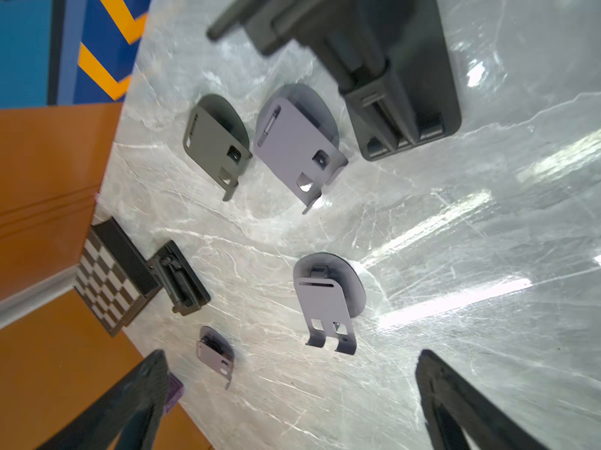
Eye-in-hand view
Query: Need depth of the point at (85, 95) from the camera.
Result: 29.9 cm.
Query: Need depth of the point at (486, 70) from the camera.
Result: 16.3 cm.
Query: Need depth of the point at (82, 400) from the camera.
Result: 64.1 cm.
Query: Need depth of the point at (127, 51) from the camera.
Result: 28.9 cm.
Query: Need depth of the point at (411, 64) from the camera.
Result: 17.0 cm.
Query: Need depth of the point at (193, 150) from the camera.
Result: 28.2 cm.
